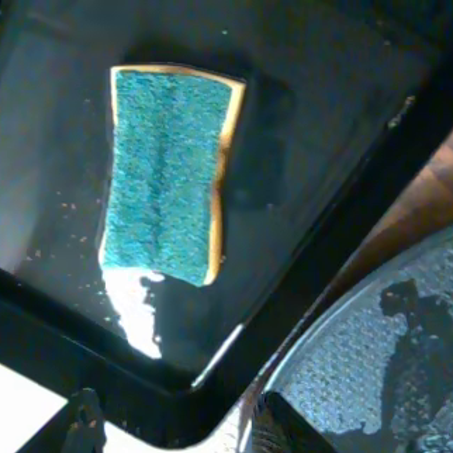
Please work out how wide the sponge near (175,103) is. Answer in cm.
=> 4.8 centimetres.
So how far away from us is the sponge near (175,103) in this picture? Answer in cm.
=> 18.7 centimetres.
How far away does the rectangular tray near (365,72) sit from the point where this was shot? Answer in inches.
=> 7.6 inches.
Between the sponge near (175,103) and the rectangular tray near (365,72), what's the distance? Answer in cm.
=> 8.2 centimetres.
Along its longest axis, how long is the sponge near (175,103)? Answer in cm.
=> 8.9 centimetres.
